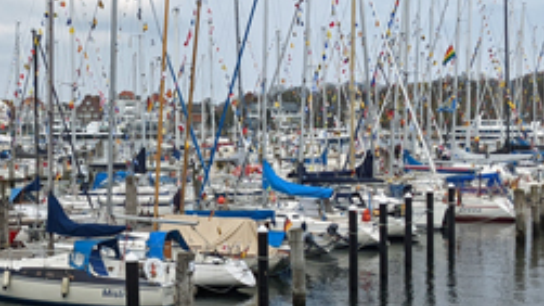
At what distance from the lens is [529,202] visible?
4421 centimetres

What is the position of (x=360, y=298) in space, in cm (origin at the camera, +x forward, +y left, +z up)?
(3221, -313, -526)

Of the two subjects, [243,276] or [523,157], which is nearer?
[243,276]

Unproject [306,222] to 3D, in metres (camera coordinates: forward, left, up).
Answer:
(39.66, -1.49, -3.13)

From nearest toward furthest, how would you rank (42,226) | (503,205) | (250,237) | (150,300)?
(150,300) → (250,237) → (42,226) → (503,205)

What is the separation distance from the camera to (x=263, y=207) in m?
44.2

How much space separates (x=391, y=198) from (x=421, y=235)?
2485 mm

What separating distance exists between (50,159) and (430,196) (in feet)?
58.7

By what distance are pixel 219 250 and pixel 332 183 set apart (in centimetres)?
1545

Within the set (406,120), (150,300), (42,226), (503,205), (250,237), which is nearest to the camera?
(150,300)

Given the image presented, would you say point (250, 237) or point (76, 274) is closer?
point (76, 274)

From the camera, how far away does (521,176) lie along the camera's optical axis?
61.3m

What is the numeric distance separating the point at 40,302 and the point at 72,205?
61.9 feet

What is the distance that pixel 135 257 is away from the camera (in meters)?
19.3

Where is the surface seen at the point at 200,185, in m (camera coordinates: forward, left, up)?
(49.87, 4.18, -1.90)

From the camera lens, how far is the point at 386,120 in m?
70.3

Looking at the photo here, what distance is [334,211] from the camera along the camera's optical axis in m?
44.5

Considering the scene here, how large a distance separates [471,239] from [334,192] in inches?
312

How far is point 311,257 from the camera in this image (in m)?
39.5

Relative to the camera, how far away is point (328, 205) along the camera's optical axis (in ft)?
147

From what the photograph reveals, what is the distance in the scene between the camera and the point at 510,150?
256ft

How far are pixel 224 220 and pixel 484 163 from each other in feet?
131

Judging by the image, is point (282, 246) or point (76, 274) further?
point (282, 246)
